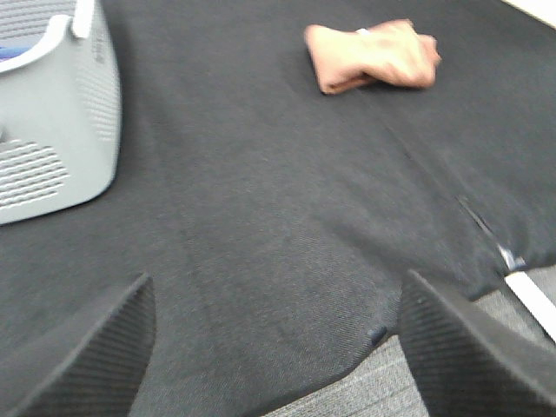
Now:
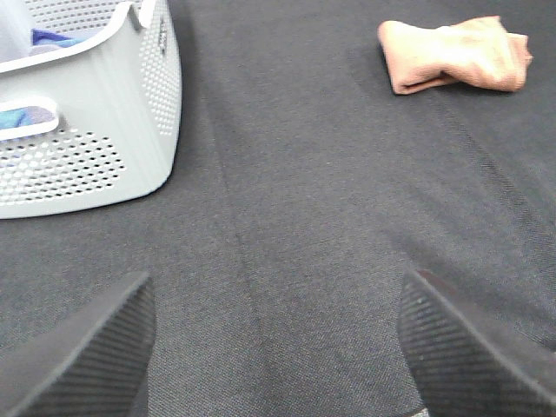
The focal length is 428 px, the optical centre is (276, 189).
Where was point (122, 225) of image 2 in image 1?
[67, 230]
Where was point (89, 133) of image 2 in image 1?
[31, 142]
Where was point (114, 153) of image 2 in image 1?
[56, 161]
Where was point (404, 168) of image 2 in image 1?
[332, 160]
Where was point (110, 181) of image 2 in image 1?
[54, 188]
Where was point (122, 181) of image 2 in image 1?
[66, 188]
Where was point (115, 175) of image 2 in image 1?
[58, 183]
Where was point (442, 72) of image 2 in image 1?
[363, 72]
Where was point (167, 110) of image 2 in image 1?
[106, 117]
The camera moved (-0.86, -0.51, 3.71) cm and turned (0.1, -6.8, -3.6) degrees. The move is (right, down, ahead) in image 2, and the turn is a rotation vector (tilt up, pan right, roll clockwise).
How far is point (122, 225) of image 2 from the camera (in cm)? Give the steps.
Same point in image 1: (67, 230)
Lens distortion: small
Corrected for the turn = (67, 230) rotated by (-0.1, 6.8, 3.6) degrees = (125, 218)
Shift in y = 218 - 225 = -7 px, too small to triangulate
Depth by eye ~ 45.3 cm
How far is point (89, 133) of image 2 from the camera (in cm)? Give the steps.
Same point in image 1: (31, 142)
Lens distortion: small
Corrected for the turn = (31, 142) rotated by (-0.1, 6.8, 3.6) degrees = (98, 133)
Shift in x = 98 - 89 = 9 px, too small to triangulate
Depth by eye ~ 38.3 cm
